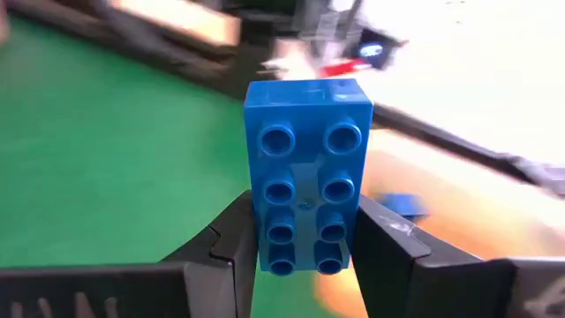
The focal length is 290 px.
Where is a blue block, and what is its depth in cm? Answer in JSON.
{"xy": [309, 116], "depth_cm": 7.0}
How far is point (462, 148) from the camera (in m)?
0.242
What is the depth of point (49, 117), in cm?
23.1
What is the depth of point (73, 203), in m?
0.189
